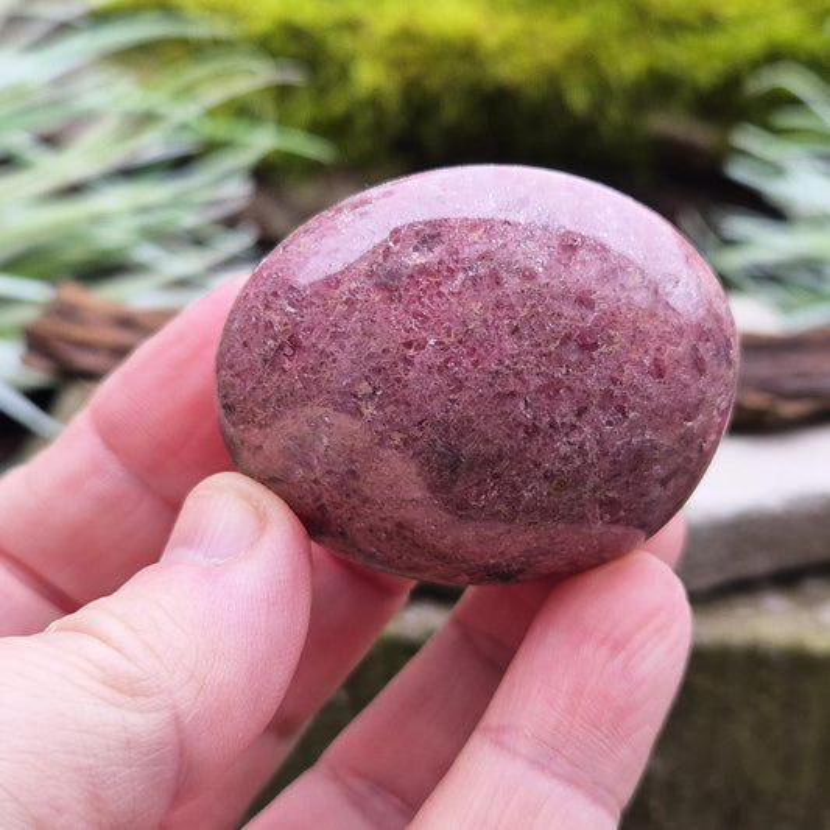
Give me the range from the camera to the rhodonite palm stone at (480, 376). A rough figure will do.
Roughly 0.17 meters.

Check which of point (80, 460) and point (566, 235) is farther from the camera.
Looks like point (80, 460).

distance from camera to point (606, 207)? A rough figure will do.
Maybe 0.18 meters.

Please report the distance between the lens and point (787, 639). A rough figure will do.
It's about 0.24 meters away.

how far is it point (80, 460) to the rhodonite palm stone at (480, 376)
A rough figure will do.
Straight line: 0.07 meters.

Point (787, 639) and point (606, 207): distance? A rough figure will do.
roughly 0.10 meters

